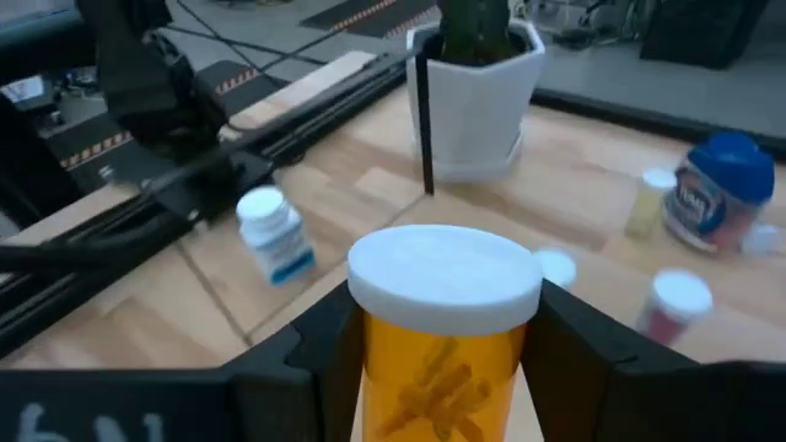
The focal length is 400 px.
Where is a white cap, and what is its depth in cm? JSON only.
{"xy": [445, 278], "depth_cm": 8.9}
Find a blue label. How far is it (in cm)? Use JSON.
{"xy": [292, 267], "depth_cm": 37.5}
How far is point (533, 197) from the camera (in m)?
0.436
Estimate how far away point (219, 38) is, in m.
2.858
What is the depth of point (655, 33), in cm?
213.5
